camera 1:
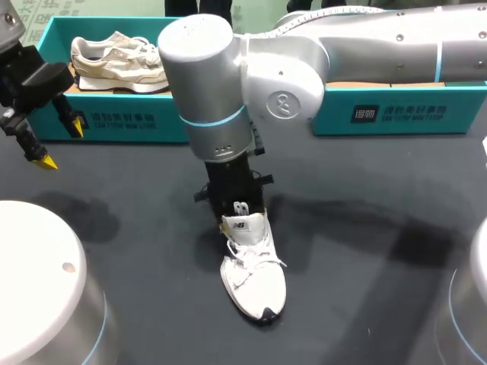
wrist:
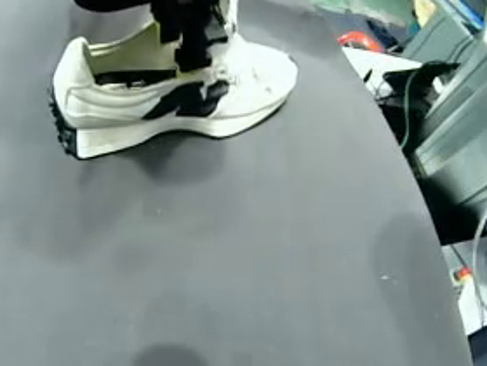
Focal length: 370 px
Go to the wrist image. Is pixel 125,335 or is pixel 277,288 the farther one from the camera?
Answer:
pixel 277,288
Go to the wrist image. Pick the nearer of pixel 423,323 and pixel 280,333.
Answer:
pixel 280,333
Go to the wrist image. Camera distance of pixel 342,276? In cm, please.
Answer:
38.0
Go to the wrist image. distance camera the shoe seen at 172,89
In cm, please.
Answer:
34.7
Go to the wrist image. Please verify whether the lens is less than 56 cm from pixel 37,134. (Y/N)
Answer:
Y
